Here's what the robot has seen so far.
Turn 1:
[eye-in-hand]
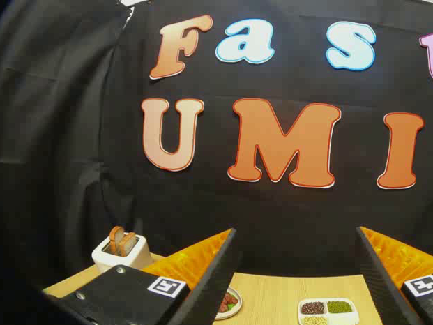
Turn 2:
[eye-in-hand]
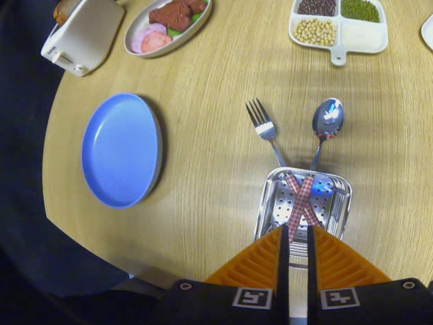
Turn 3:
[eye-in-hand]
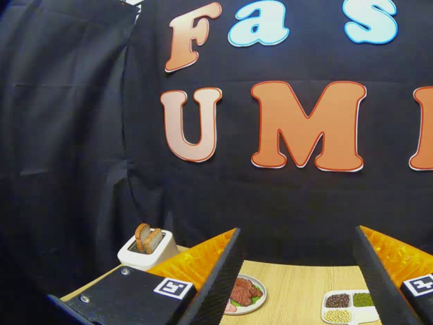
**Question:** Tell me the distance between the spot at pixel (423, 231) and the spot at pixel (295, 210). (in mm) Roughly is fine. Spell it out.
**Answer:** four hundred fifty-four millimetres

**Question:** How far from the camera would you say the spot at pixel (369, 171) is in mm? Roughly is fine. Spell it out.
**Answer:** five hundred fifty-one millimetres

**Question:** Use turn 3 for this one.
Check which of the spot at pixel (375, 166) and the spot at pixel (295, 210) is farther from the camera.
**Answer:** the spot at pixel (295, 210)

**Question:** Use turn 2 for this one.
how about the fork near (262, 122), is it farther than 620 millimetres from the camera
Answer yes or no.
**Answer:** no

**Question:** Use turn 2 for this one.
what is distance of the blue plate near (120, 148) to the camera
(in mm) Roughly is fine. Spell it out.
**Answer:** three hundred eighty-one millimetres

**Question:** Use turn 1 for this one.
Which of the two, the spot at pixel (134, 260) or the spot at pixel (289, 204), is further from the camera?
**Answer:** the spot at pixel (289, 204)

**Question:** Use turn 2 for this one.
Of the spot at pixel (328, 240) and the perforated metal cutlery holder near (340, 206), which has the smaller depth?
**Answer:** the spot at pixel (328, 240)

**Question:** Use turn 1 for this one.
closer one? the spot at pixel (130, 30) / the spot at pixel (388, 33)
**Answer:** the spot at pixel (388, 33)

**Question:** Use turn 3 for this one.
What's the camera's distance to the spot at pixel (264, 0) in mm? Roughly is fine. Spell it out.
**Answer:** six hundred three millimetres

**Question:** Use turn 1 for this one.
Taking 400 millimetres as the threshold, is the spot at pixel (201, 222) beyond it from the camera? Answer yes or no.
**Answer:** yes

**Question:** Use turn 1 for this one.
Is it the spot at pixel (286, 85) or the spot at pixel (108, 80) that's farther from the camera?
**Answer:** the spot at pixel (108, 80)

